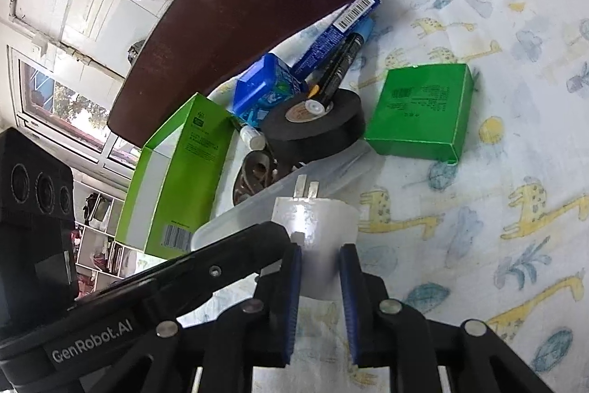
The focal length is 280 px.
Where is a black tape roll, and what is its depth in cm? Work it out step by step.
Position in the image: (327, 135)
Endpoints: (267, 140), (362, 111)
Size in the image = sqrt((362 - 267)^2 + (140 - 111)^2) = 99 px
Actual size: about 6.7 cm
Depth = focal length * actual size / size in the image = 280 * 6.7 / 99 = 18.9 cm
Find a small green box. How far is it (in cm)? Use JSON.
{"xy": [424, 106], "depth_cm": 15.2}
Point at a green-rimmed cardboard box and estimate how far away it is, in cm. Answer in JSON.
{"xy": [173, 187], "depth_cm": 28.0}
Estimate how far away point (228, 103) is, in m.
0.394
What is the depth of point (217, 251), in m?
0.102
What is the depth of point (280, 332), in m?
0.071
